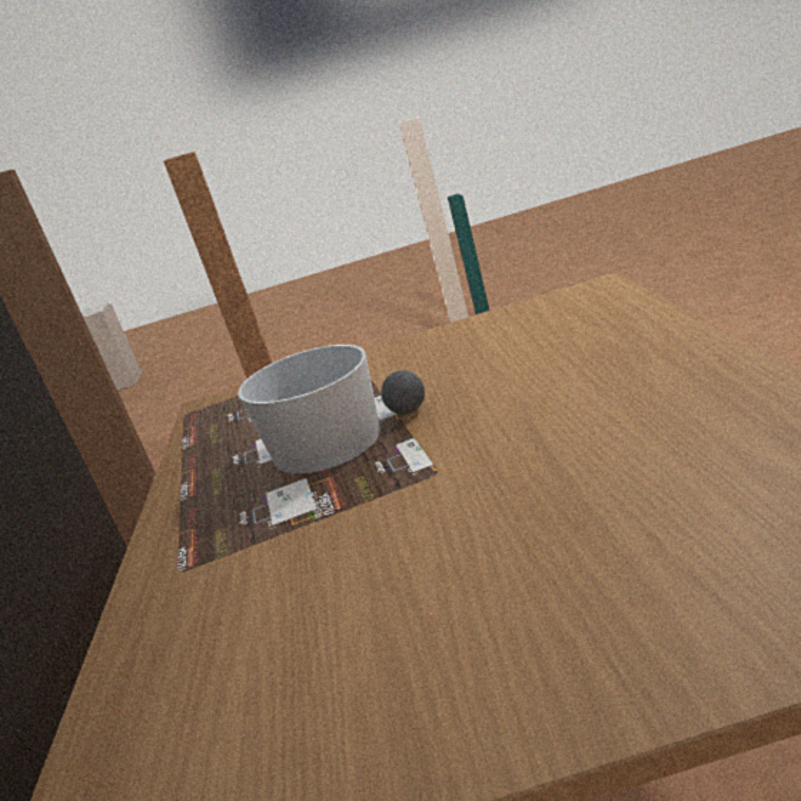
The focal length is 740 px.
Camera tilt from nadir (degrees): 67
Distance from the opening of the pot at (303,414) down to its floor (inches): 4.5
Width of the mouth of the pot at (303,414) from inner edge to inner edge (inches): 7.1
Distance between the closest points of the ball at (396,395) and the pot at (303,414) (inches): 0.5
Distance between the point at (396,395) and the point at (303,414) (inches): 6.3
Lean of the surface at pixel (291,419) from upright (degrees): 6
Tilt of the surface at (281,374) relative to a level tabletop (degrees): 85
